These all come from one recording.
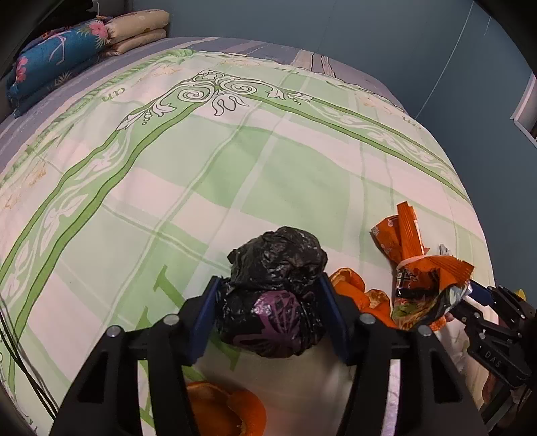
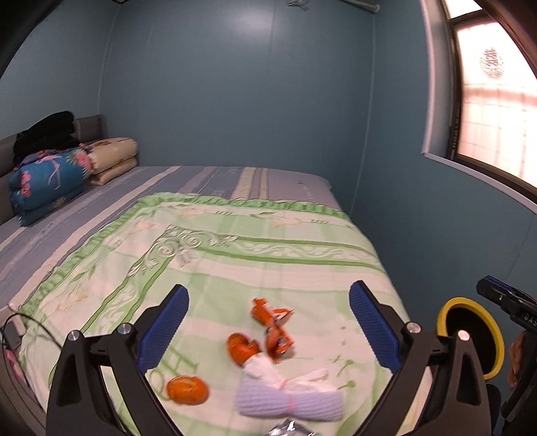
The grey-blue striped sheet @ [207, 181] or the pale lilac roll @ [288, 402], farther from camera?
The grey-blue striped sheet sits farther back.

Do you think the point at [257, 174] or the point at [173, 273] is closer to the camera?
Looks like the point at [173, 273].

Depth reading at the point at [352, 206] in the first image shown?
About 206 millimetres from the camera.

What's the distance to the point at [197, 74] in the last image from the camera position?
Approximately 1318 millimetres.

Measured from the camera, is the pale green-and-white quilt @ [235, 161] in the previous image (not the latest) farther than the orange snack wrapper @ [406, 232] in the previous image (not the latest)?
Yep

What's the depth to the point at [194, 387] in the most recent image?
I'd say 215 millimetres.

